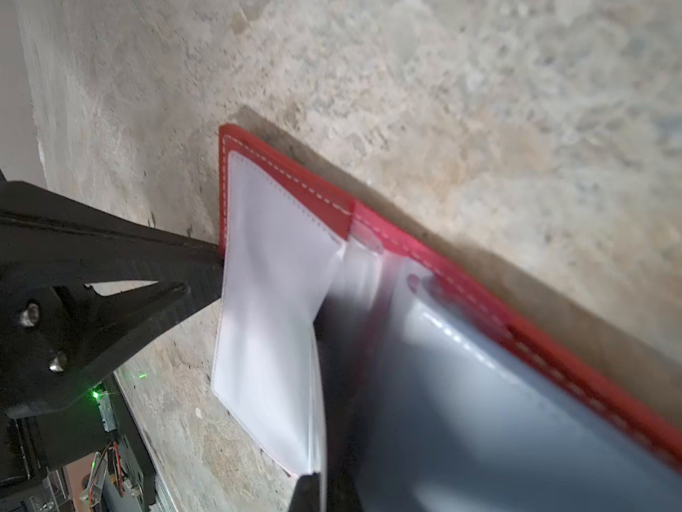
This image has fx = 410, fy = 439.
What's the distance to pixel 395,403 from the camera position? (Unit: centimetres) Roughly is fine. 9
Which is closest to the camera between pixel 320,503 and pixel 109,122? pixel 320,503
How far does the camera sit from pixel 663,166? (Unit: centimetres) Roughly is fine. 6
